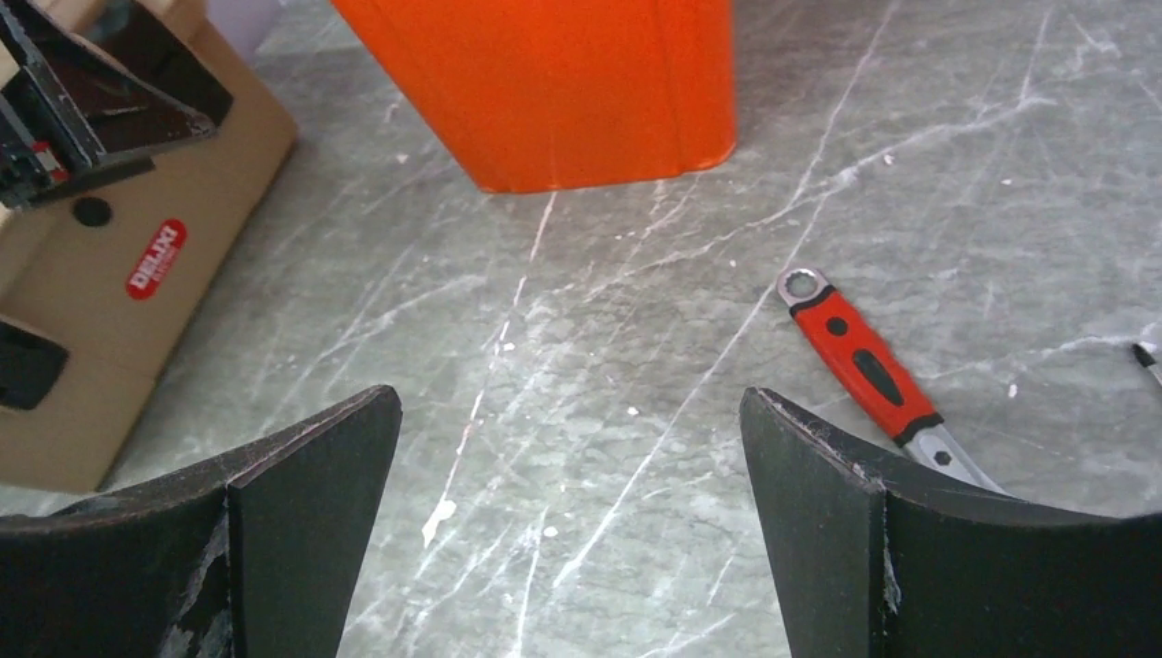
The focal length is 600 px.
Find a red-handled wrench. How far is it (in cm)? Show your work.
Pixel: (853, 350)
Endpoints: (863, 408), (907, 371)
Size in the image = √((907 - 863)² + (408 - 371)²) = 57 px
Physical size ≈ 3.4 cm
Depth = focal length · physical size / size in the image = 600 · 3.4 / 57 = 35.8 cm
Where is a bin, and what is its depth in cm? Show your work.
Pixel: (570, 92)
Endpoints: (407, 96), (733, 96)
Size in the image = 733 - 407 = 326 px
Physical size ≈ 23.6 cm
Depth = focal length · physical size / size in the image = 600 · 23.6 / 326 = 43.4 cm
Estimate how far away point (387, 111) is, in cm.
63.3
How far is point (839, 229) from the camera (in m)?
0.422
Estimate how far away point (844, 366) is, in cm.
36.4
